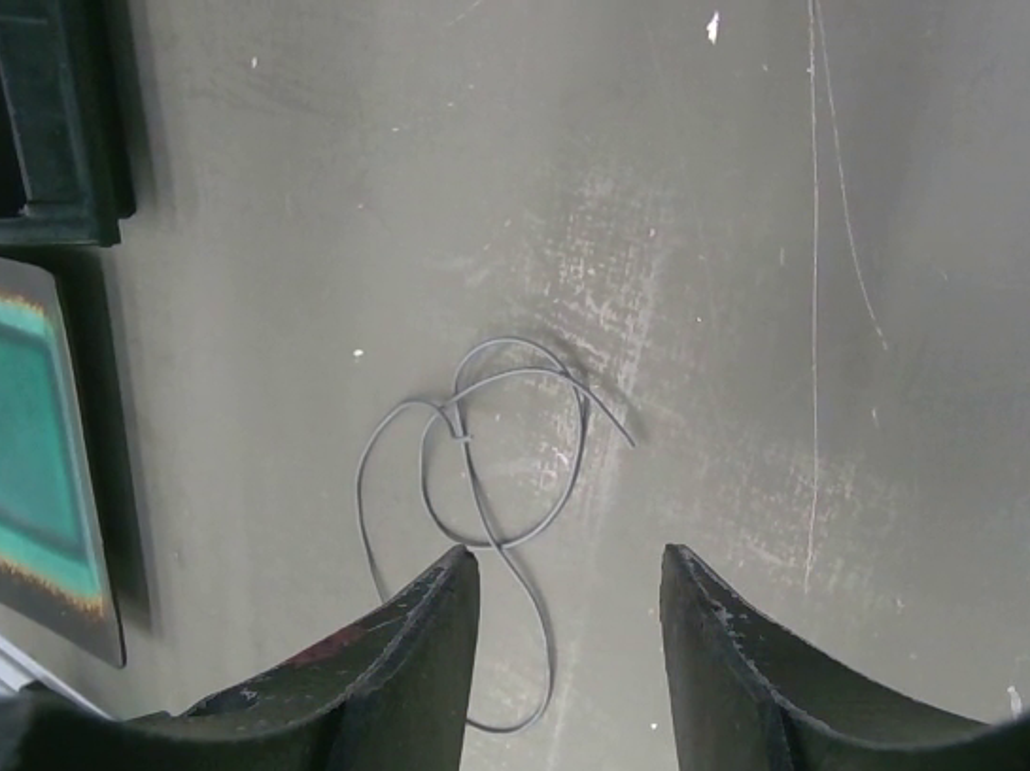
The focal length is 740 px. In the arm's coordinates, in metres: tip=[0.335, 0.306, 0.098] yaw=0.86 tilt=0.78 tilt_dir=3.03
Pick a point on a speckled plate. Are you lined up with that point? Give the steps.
Speckled plate: at (44, 552)
Going straight down, the gripper lands at: (707, 469)
Offset right in the picture ≈ -0.375 m
Offset up in the picture ≈ -0.099 m
Picture right, in the arm's axes = (cos(yaw), sin(yaw)) = (cos(0.86), sin(0.86)) = (0.652, 0.758)
Picture up, in the arm's axes = (-sin(yaw), cos(yaw)) = (-0.758, 0.652)
Move = offset right * picture right + offset up * picture up = -0.375 * (0.652, 0.758) + (-0.099) * (-0.758, 0.652) = (-0.169, -0.349) m
Goal = tip + move = (0.335, 0.306) + (-0.169, -0.349) = (0.166, -0.043) m
Length of the move = sqrt((-0.169)^2 + (-0.349)^2) = 0.388 m
Lined up (within 0.02 m)? 0.388 >= 0.02, so no
